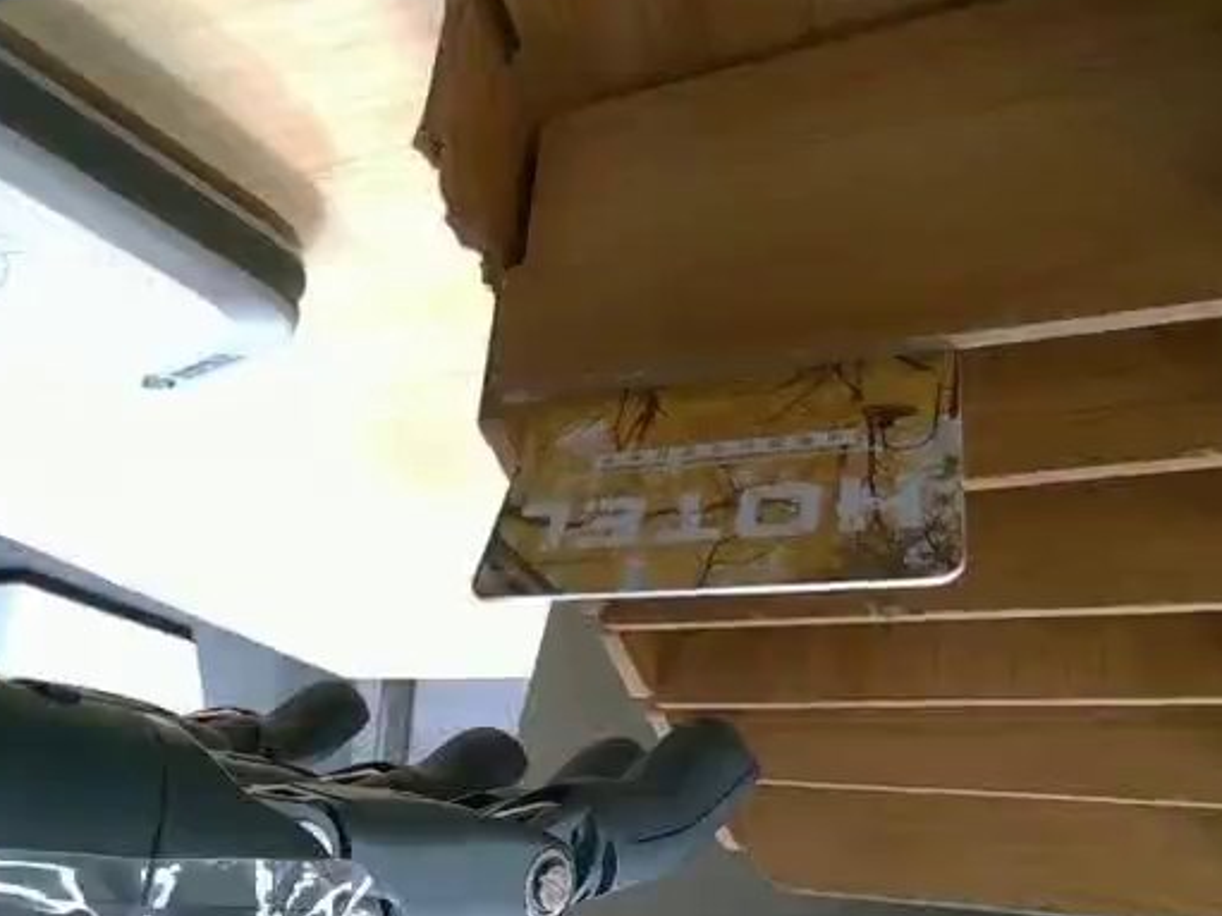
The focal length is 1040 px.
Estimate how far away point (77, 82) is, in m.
0.212
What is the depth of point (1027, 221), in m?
0.123
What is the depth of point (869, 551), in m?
0.106
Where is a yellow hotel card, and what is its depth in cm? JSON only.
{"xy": [730, 477], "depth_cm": 12.1}
